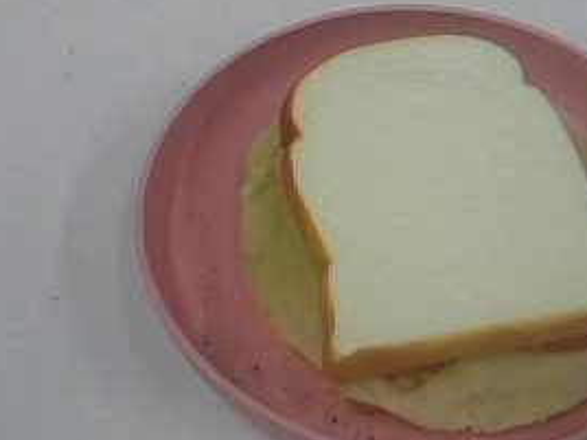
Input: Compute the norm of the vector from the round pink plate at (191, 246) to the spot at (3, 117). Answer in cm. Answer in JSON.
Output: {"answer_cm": 11.3}
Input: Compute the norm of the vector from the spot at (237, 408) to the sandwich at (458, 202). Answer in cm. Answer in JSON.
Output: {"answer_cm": 10.6}
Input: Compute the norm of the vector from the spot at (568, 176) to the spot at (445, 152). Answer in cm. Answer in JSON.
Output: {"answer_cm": 4.2}
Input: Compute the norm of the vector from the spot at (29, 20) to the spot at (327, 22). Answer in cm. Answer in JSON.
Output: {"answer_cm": 14.5}
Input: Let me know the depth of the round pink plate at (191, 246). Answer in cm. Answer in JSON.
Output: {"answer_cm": 42.4}
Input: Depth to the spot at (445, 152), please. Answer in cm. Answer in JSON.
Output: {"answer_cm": 39.2}
